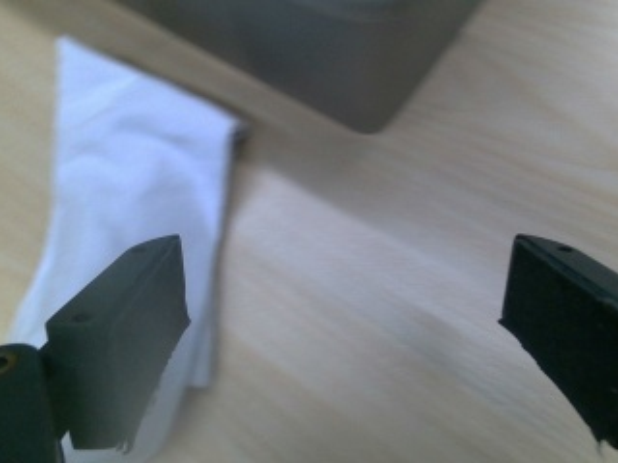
Judging by eye, the spot at pixel (101, 415) is 6.6 cm from the camera.
The direct distance between the spot at pixel (460, 74) and the spot at pixel (101, 415) works out to 17.3 cm.
The spot at pixel (364, 232) has a depth from the camera of 15.7 cm.
distance from the spot at pixel (364, 232) to the spot at pixel (568, 332) is roughly 8.5 cm
The distance from the camera to the spot at pixel (476, 307) exceeds that to the spot at pixel (568, 332) by 6.6 cm.
The camera sees the spot at pixel (460, 74) at a depth of 17.4 cm.
The spot at pixel (329, 164) and the spot at pixel (476, 307) sit about 7.6 cm from each other.
The image puts the spot at pixel (95, 122) at a depth of 16.9 cm.
